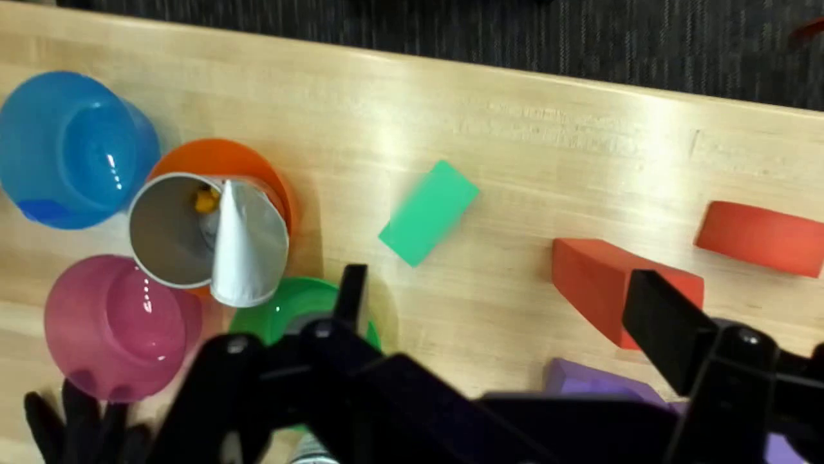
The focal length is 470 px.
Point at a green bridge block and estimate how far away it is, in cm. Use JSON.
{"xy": [427, 212], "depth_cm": 33.5}
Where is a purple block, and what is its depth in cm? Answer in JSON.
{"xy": [595, 379], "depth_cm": 34.8}
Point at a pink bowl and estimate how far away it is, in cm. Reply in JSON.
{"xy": [116, 321], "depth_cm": 41.3}
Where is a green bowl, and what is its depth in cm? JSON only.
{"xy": [284, 307], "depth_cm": 39.1}
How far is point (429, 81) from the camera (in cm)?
36.5
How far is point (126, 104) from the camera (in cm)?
36.2
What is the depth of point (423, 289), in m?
0.382
